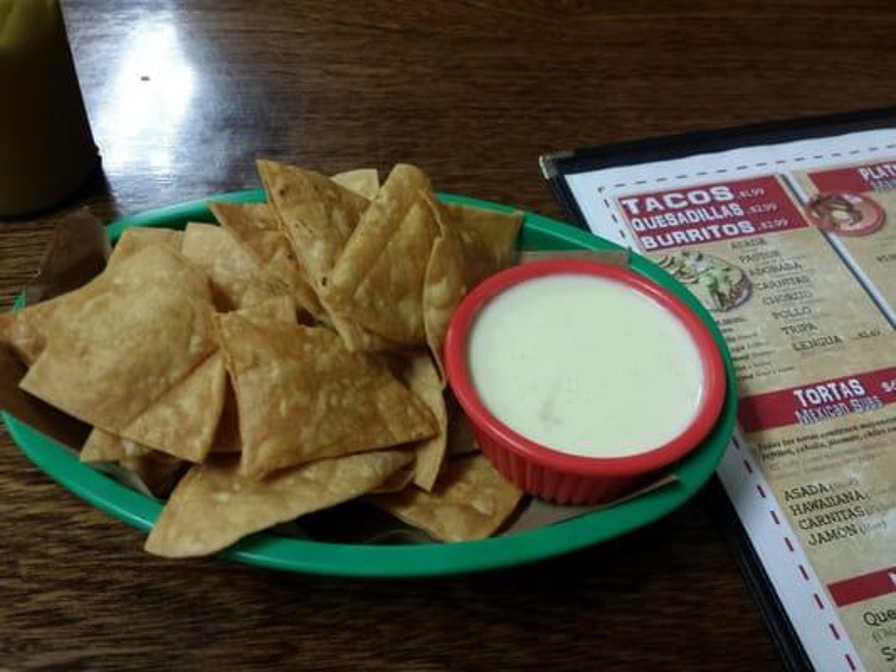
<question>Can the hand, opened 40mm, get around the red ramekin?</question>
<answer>No.</answer>
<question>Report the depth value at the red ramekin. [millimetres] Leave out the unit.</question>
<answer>403</answer>
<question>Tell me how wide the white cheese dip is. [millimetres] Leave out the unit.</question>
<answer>78</answer>
